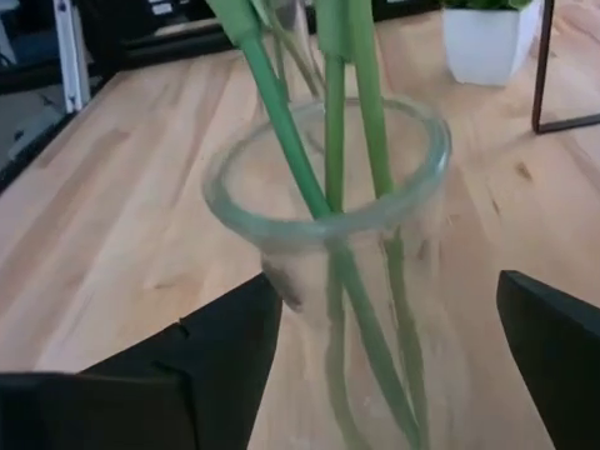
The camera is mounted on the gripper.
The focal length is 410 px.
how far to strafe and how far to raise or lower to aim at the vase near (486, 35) right: 3.6 inches, up: 3.2 inches
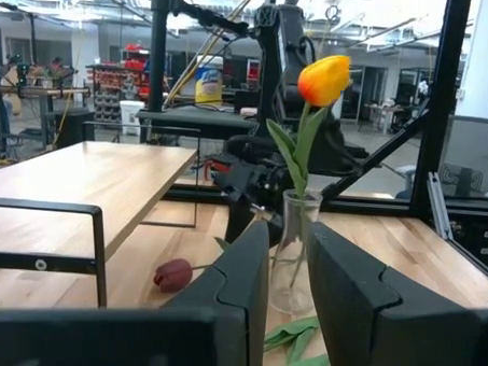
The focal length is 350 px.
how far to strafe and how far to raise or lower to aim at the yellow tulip right: 2.5 inches, up: 0.9 inches
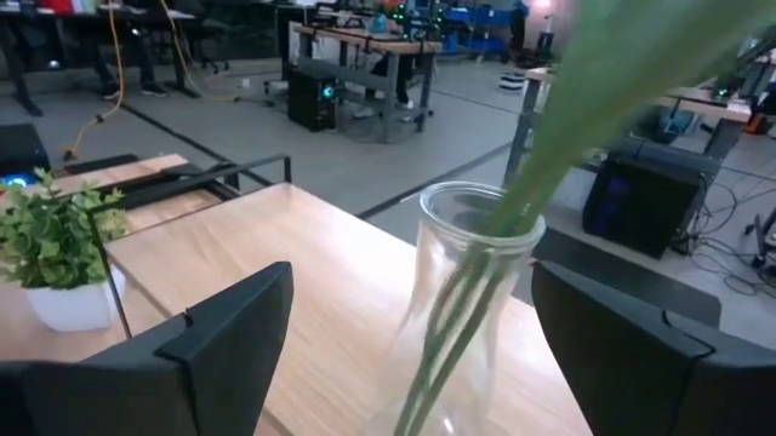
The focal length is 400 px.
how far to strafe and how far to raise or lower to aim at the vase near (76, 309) left: 12.8 inches, down: 6.9 inches
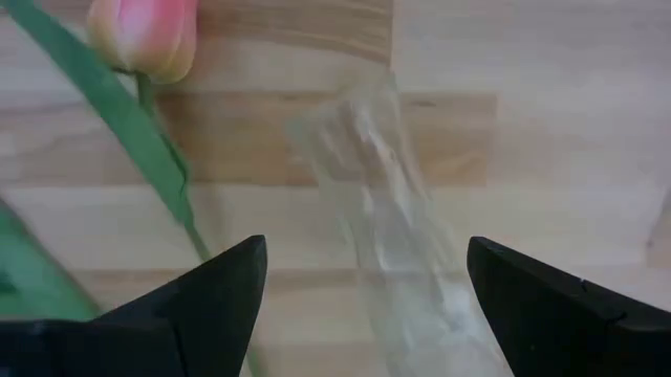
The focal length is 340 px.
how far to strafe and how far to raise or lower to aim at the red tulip left: 3.1 inches, up: 2.7 inches
